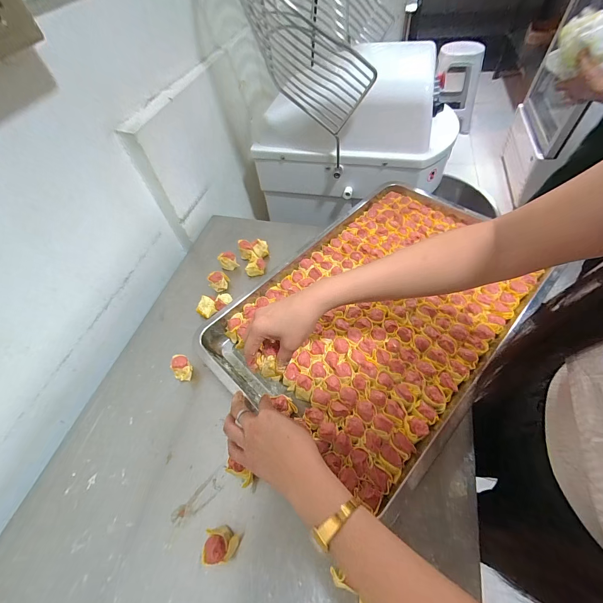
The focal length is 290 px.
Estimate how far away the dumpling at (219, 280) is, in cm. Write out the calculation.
Edge pixels: (207, 279), (229, 279)
Actual size ≈ 4.6 cm
Size in the image = 229 - 207 = 22 px
Depth = focal length * actual size / size in the image = 290 * 4.6 / 22 = 60.6 cm
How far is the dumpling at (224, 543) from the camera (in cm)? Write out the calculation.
Edge pixels: (203, 544), (239, 544)
Actual size ≈ 4.5 cm
Size in the image = 239 - 203 = 36 px
Depth = focal length * actual size / size in the image = 290 * 4.5 / 36 = 36.2 cm
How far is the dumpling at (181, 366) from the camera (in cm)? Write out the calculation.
Edge pixels: (181, 354), (182, 382)
Actual size ≈ 4.8 cm
Size in the image = sqrt((182 - 181)^2 + (382 - 354)^2) = 28 px
Depth = focal length * actual size / size in the image = 290 * 4.8 / 28 = 49.7 cm
